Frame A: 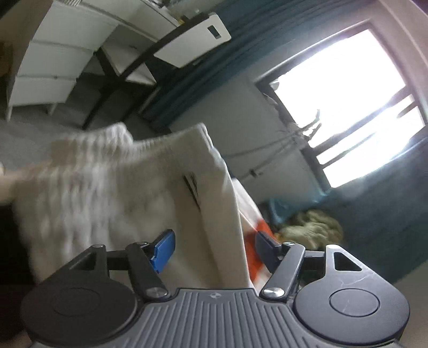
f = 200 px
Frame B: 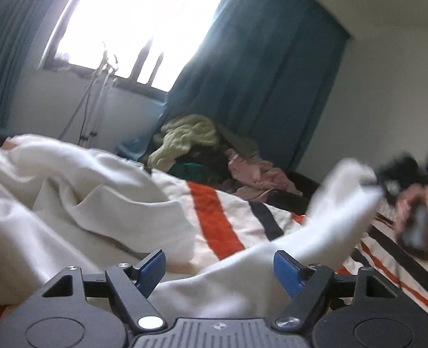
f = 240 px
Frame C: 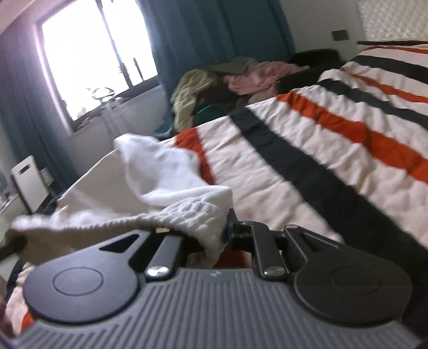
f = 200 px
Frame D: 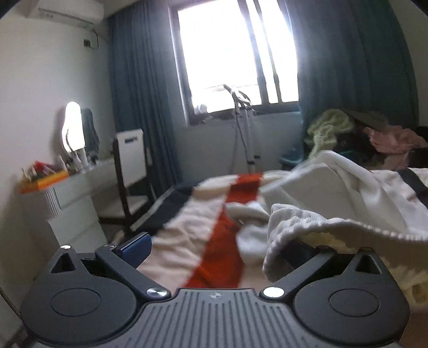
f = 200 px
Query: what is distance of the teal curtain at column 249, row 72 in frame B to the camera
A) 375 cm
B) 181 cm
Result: B)
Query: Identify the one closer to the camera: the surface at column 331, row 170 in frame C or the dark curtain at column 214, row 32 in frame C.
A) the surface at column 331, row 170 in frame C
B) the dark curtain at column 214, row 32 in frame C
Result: A)
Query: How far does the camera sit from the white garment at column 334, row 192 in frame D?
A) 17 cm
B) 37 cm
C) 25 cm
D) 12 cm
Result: B)
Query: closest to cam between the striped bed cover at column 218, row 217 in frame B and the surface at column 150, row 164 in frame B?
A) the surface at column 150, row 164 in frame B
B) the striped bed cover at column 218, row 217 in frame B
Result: B)
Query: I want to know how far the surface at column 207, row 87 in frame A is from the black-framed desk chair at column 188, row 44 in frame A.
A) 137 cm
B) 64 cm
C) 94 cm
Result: B)
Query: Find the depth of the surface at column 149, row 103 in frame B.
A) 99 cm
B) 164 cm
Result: B)
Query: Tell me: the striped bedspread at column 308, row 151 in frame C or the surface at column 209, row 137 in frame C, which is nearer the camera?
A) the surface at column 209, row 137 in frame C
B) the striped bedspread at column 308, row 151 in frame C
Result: B)
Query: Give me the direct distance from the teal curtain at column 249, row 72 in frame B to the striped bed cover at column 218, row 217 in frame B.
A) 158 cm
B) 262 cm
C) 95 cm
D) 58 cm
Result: A)
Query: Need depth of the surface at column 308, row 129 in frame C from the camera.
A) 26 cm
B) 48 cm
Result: B)
